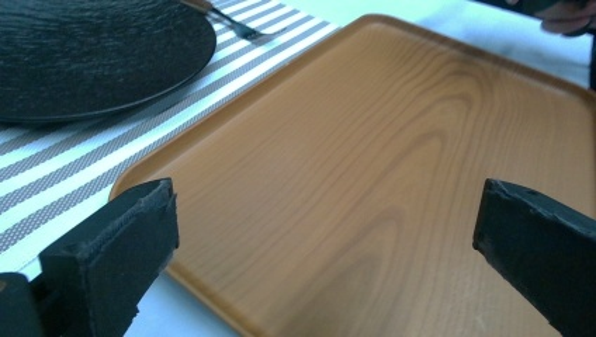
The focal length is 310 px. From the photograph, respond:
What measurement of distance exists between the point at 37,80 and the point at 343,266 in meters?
0.26

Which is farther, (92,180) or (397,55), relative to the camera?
(397,55)

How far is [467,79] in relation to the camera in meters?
0.32

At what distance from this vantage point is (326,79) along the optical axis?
286 mm

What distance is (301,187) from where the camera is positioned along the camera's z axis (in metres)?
0.20

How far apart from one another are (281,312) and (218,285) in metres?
0.03

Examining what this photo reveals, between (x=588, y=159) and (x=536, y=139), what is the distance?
0.04 meters

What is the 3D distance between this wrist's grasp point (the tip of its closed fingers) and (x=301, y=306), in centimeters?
7.2

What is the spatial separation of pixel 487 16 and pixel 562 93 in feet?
0.65

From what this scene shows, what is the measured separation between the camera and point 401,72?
0.31 m

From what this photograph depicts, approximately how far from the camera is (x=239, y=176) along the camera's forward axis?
201 mm

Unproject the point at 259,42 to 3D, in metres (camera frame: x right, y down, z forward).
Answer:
(-0.042, -0.136, 0.327)

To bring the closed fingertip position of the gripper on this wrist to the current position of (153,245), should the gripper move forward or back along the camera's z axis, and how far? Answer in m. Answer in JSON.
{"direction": "back", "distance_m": 0.036}

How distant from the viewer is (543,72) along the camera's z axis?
326 millimetres

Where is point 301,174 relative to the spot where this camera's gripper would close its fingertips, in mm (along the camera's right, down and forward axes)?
(-7, -3, 94)

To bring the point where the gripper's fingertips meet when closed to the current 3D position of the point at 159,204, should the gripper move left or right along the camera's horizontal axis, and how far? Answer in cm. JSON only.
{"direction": "left", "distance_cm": 4.6}

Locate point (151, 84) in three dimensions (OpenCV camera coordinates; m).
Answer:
(-0.115, -0.065, 0.237)

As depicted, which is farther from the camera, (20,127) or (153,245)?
(20,127)

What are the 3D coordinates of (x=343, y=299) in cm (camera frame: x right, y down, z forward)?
(2.3, 6.7, 15.5)

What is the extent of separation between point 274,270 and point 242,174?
0.225 feet

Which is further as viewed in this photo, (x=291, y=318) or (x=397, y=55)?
(x=397, y=55)

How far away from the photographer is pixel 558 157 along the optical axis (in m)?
0.25

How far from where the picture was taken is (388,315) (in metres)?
0.15

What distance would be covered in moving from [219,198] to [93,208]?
2.86 inches

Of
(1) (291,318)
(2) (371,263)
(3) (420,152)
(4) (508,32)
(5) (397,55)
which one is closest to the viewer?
(1) (291,318)

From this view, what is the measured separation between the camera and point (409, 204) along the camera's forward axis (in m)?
0.20

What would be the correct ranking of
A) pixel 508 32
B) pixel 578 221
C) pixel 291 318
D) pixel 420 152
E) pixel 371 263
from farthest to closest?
pixel 508 32 → pixel 420 152 → pixel 371 263 → pixel 291 318 → pixel 578 221
